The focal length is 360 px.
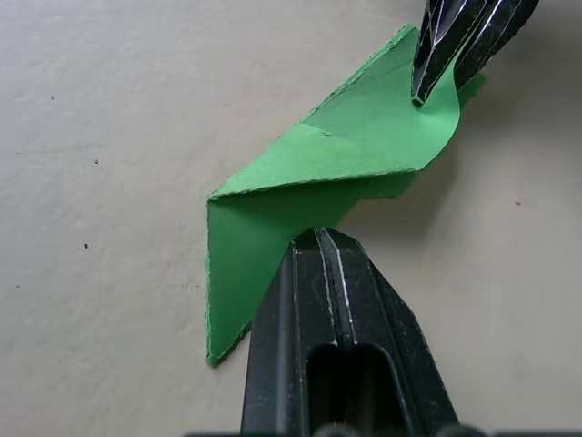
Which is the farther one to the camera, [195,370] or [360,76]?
[360,76]

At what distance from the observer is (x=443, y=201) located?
121mm

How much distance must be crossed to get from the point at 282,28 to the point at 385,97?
51 millimetres

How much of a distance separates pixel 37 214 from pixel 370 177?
9.7 centimetres

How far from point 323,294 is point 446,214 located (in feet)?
0.239

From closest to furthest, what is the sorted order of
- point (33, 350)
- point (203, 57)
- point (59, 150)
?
point (33, 350) < point (59, 150) < point (203, 57)

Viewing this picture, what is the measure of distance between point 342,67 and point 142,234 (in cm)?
9.5

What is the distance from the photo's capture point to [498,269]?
115 millimetres

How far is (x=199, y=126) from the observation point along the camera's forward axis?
0.118 meters

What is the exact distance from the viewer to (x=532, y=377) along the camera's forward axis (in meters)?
0.102

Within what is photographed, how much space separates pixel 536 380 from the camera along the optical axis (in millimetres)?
102

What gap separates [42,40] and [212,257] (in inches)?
3.89

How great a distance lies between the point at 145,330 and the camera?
91mm

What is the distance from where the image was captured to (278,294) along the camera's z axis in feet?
0.232

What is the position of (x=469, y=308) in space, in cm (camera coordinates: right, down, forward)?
(5.4, 2.8, 10.8)

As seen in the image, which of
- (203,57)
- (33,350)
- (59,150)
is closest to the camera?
(33,350)

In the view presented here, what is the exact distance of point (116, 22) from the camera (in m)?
0.130

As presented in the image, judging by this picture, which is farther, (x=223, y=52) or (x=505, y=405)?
(x=223, y=52)

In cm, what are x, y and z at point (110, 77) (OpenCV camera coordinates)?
(-6.1, -4.7, 12.0)

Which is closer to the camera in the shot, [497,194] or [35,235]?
[35,235]

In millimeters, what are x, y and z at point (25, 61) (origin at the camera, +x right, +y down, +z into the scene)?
(-88, -52, 118)

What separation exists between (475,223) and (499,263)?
0.049 feet

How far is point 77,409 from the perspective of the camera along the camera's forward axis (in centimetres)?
8.2
